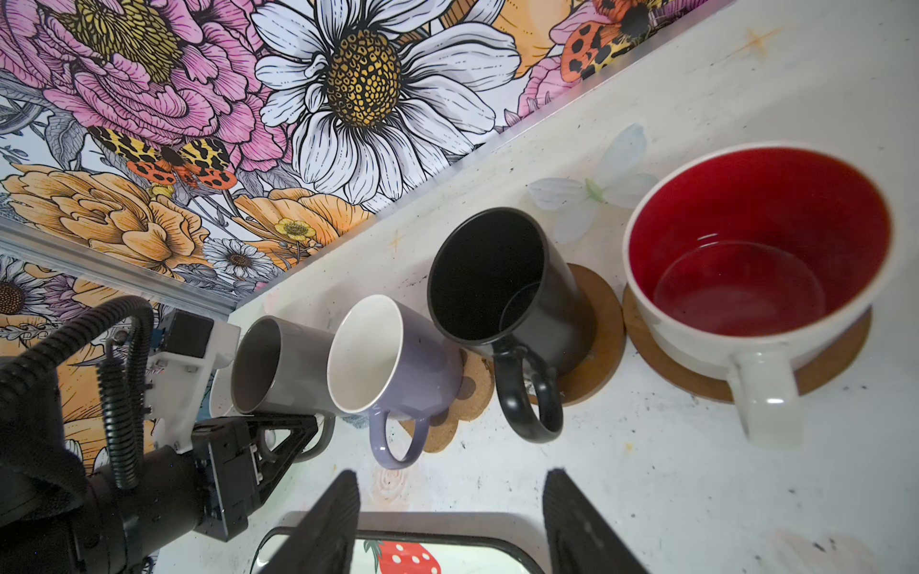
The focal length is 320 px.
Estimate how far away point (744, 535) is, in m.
0.16
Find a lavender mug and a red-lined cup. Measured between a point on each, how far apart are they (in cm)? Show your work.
Lavender mug: pixel (394, 371), depth ≈ 22.4 cm
Red-lined cup: pixel (757, 248), depth ≈ 17.9 cm
Difference in the image plane ≈ 22.3 cm
Depth difference = 22.4 − 17.9 = 4.5 cm
Straight-line distance = √(difference in the image plane² + depth difference²) = √(22.3² + 4.5²) = 22.7 cm
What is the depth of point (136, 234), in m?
0.57
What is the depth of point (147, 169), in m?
0.45
